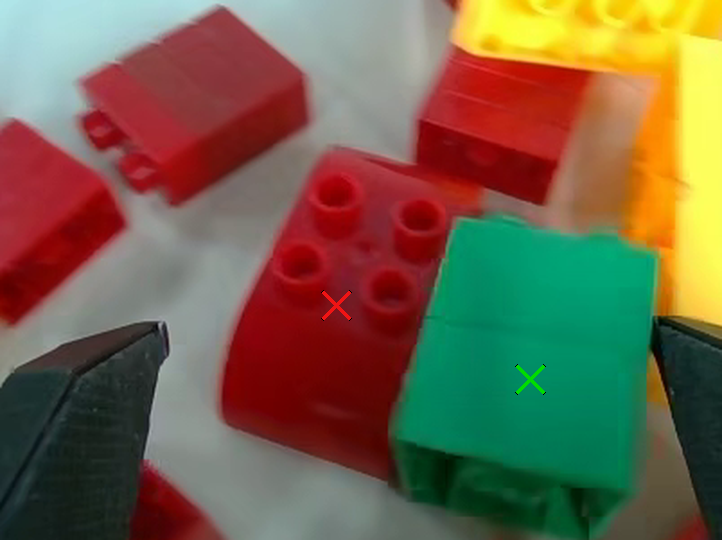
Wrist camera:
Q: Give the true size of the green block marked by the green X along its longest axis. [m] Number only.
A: 0.044
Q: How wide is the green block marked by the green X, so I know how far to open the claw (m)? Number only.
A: 0.031
